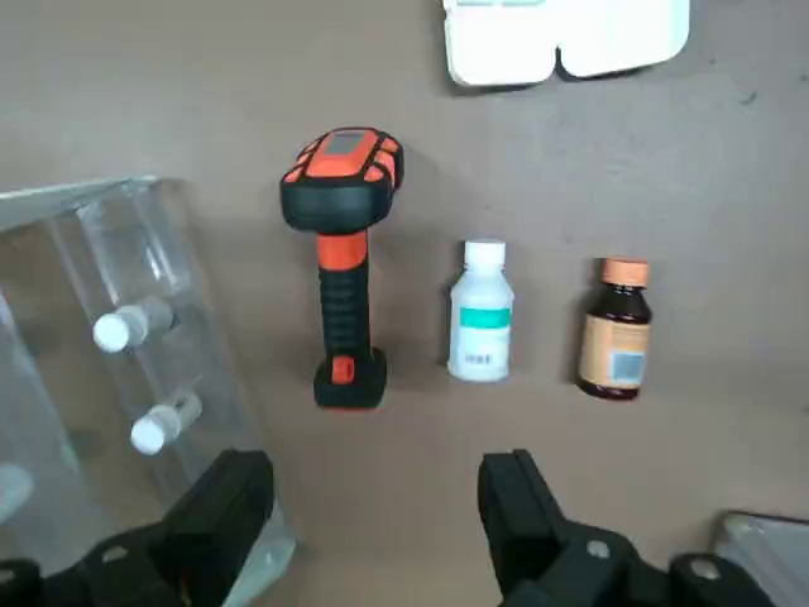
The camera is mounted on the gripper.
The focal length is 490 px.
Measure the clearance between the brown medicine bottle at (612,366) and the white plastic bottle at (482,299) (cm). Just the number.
5
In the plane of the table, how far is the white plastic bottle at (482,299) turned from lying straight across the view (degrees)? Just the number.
89
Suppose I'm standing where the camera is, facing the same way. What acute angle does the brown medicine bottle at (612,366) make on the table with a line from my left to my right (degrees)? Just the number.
87
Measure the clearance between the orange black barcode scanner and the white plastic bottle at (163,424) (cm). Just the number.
13
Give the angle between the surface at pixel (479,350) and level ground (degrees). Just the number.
6
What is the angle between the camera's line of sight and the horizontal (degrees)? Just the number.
76
